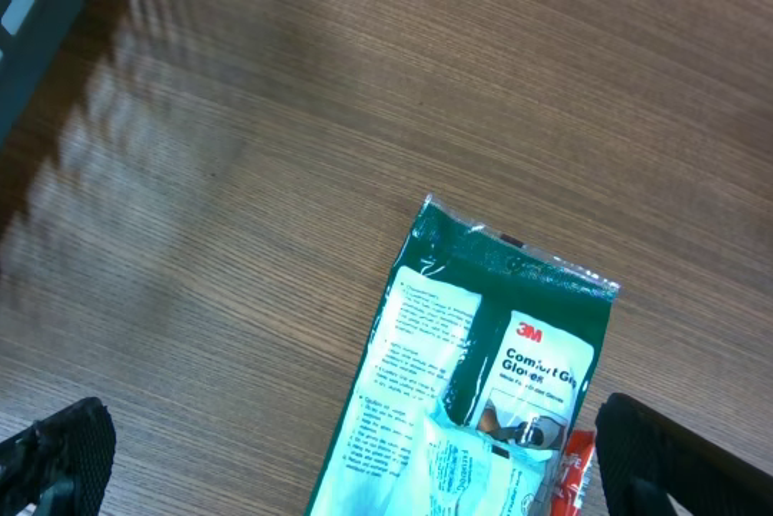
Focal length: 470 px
**Question:** How should the jaws travel relative to themselves to get to the red packet located at (573, 480)?
**Answer:** Right by 4.6 inches, down by 5.6 inches and forward by 3.9 inches

**Question:** Is the gripper going to be short of the long green packet located at (484, 346) even after moving 4 inches in the direction it points? Write 1 for yes and 0 for no.
**Answer:** 1

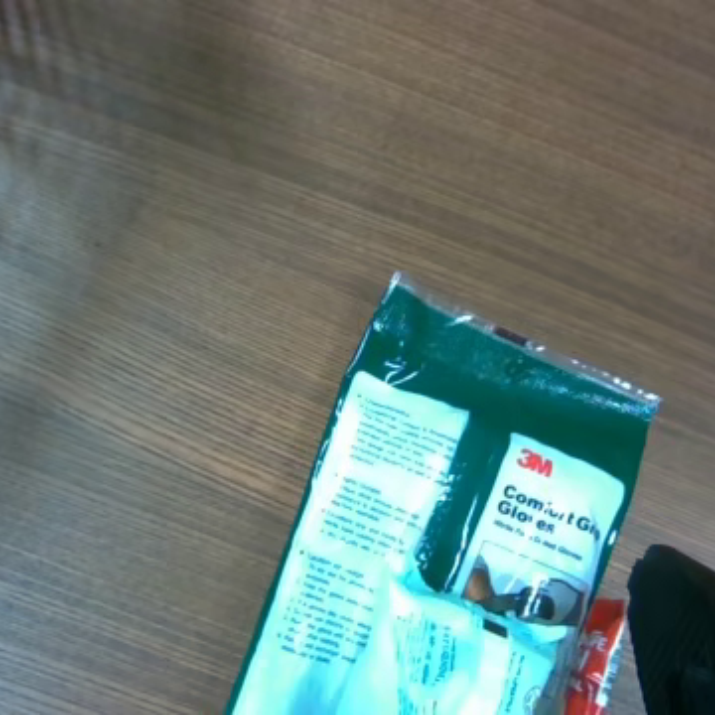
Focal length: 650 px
**Question:** Is the gripper going to be short of the package located at (477, 467) even after moving 11 inches in the direction it points? Write 1 for yes and 0 for no.
**Answer:** 0

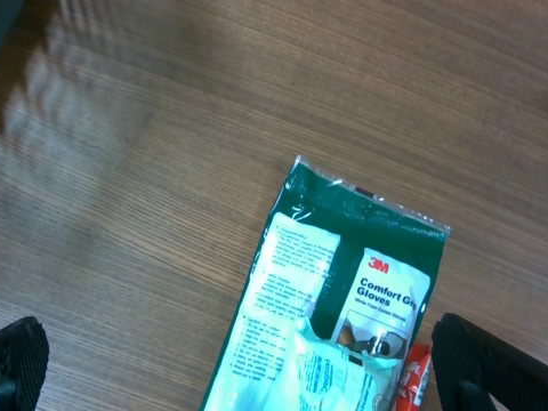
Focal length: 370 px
**Question:** Is the gripper going to be short of the red packet even after moving 6 inches in the direction it points? Write 1 for yes and 0 for no.
**Answer:** 0

